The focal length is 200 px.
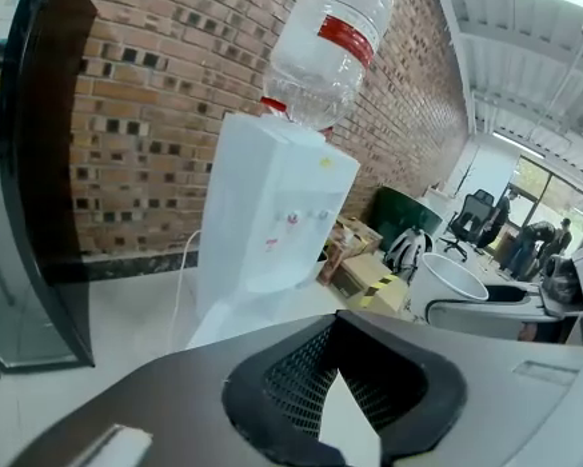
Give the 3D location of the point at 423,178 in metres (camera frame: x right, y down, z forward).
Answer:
(1.961, -0.798, 2.507)

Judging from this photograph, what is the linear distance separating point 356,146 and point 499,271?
3750 mm

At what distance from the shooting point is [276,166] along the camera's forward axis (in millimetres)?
341

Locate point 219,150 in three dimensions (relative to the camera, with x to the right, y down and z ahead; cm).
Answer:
(-19.4, -21.2, 49.4)

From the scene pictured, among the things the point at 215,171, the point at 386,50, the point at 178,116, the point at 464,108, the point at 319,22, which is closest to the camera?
the point at 319,22

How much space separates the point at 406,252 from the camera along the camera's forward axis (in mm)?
1309

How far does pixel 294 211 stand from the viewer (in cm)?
44.4

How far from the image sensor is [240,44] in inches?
21.93

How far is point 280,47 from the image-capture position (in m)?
0.331

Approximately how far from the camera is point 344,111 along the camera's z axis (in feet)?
1.413

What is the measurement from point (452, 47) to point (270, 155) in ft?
8.327

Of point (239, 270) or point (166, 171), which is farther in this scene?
point (166, 171)

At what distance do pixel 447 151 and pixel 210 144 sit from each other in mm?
3731

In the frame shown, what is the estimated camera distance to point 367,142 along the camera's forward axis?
1.309 metres

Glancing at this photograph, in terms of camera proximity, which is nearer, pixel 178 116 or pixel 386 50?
pixel 178 116

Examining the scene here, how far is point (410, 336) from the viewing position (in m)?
0.073

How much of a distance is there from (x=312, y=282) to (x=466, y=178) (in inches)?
183.77
